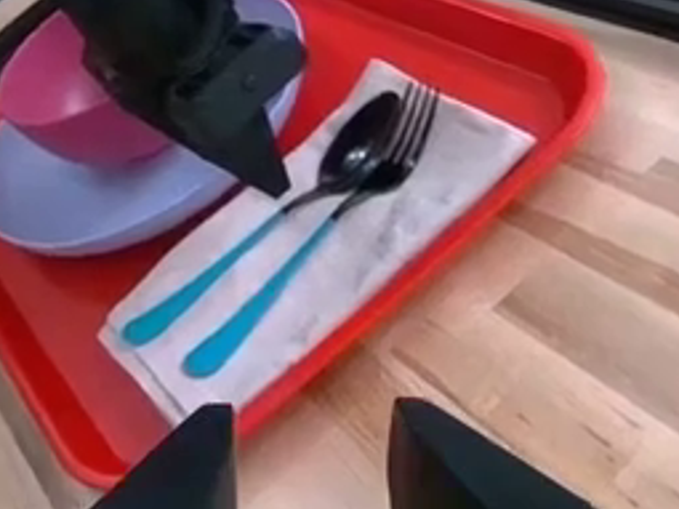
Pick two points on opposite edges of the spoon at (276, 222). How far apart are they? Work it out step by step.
Actual span ≈ 19.0 cm
Opposite edges: (148, 342), (398, 111)
Span in pixels = √((398 − 148)² + (342 − 111)²) = 340 px
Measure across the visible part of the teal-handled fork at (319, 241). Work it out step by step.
Actual span ≈ 19.8 cm
Opposite edges: (202, 376), (438, 105)
Span in pixels = √((438 − 202)² + (376 − 105)²) = 359 px
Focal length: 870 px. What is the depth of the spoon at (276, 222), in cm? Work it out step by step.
Depth = focal length × actual span / span in pixels = 870 × 19.0 / 340 = 48.6 cm
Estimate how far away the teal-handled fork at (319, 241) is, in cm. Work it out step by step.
Depth = focal length × actual span / span in pixels = 870 × 19.8 / 359 = 48.0 cm
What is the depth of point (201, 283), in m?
0.482
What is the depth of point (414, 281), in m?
0.411
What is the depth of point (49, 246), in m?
0.520
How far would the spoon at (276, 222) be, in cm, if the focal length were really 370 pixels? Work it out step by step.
Depth = focal length × actual span / span in pixels = 370 × 19.0 / 340 = 20.7 cm
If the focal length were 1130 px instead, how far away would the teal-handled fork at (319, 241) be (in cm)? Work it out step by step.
Depth = focal length × actual span / span in pixels = 1130 × 19.8 / 359 = 62.3 cm
